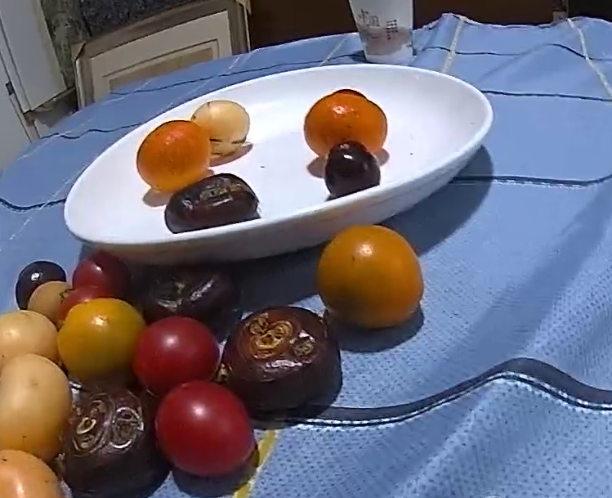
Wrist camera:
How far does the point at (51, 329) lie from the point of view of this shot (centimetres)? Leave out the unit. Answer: 20.0
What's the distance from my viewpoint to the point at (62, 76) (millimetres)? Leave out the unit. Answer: 1580
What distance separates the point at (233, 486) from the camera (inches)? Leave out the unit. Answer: 5.6
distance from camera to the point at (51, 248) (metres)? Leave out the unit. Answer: 0.330
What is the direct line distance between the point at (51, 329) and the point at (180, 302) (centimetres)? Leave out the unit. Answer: 6.4
